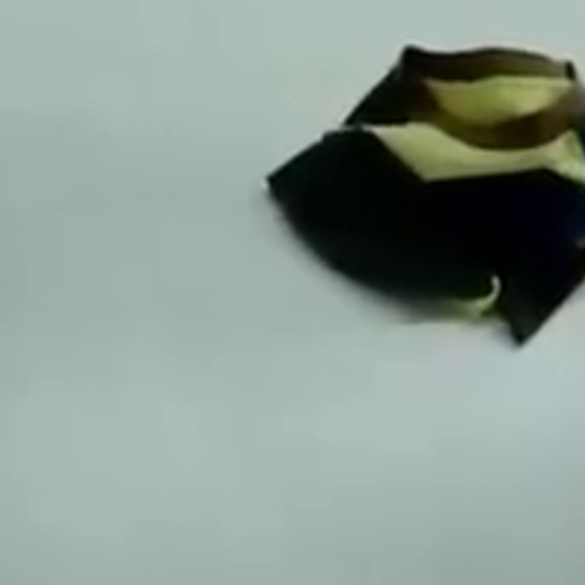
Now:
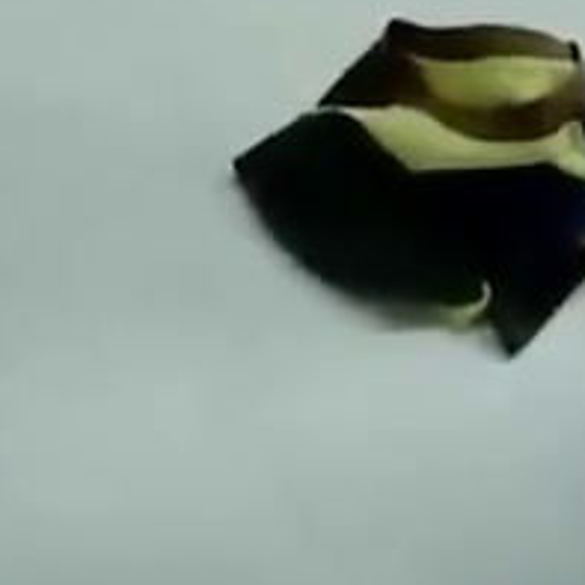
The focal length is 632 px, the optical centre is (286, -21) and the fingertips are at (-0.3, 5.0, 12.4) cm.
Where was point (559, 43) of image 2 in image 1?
[556, 63]
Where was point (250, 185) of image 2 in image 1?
[283, 199]
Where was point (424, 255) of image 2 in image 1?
[438, 255]
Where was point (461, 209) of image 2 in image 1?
[470, 213]
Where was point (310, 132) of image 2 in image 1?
[335, 148]
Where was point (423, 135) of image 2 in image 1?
[434, 147]
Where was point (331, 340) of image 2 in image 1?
[351, 338]
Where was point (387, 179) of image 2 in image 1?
[404, 188]
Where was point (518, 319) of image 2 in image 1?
[526, 311]
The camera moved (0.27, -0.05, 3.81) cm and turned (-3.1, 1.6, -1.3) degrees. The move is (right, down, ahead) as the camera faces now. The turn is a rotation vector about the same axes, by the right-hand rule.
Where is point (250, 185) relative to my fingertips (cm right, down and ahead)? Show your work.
In image 1: (283, 199)
Lens distortion: too large to triangulate
Estimated depth: about 31.8 cm
Right of the camera: about -1.9 cm
Down from the camera: about 10.8 cm
Offset = (right, down, depth) - fingertips = (-1.9, 10.8, 31.8) - (-0.3, 5.0, 12.4) = (-1.6, 5.8, 19.4) cm
Between the fingers? no
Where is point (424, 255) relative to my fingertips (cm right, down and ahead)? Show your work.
In image 1: (438, 255)
Lens distortion: too large to triangulate
Estimated depth: about 27.6 cm
Right of the camera: about 6.6 cm
Down from the camera: about 13.2 cm
Offset = (right, down, depth) - fingertips = (6.6, 13.2, 27.6) - (-0.3, 5.0, 12.4) = (6.9, 8.2, 15.2) cm
Between the fingers? no
